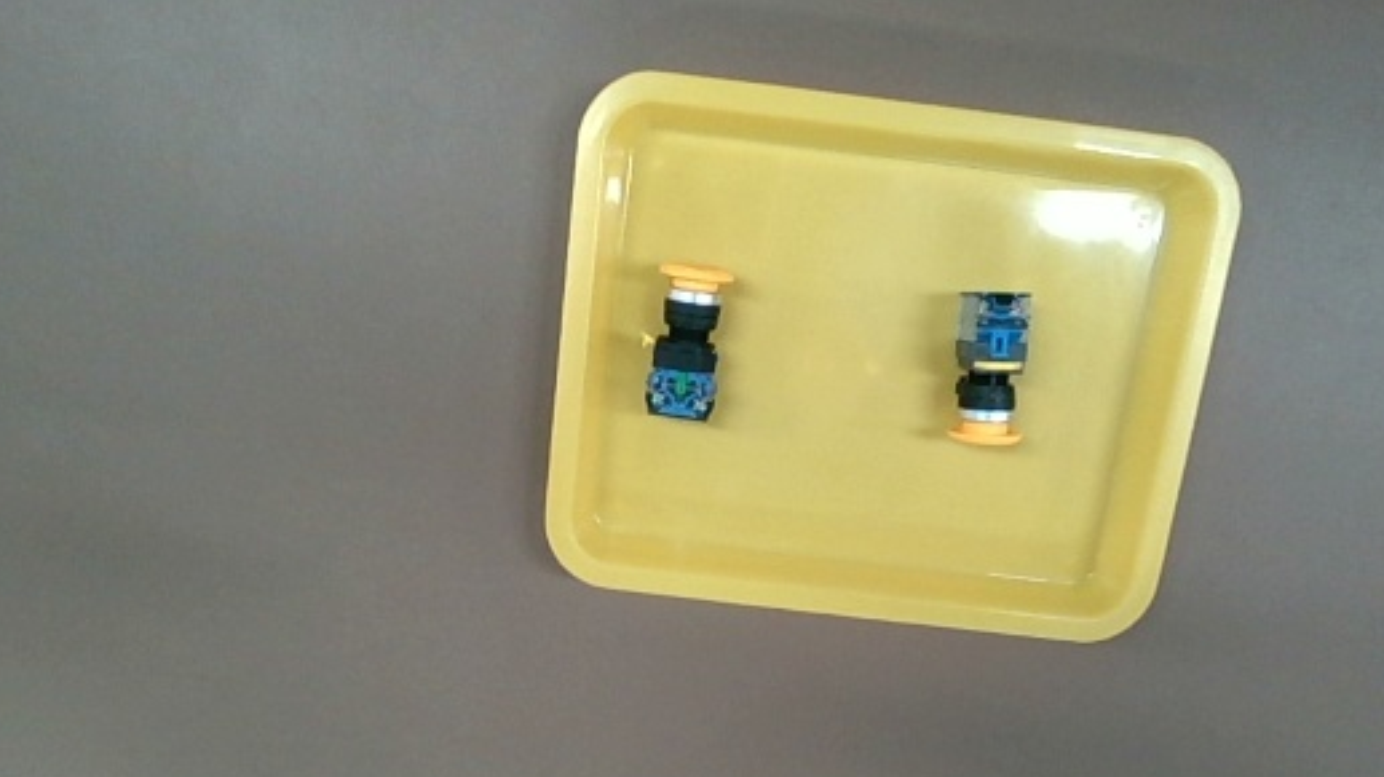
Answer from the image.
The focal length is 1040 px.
the yellow tray width, estimated: 331 mm
distance from camera to the yellow tray: 577 mm
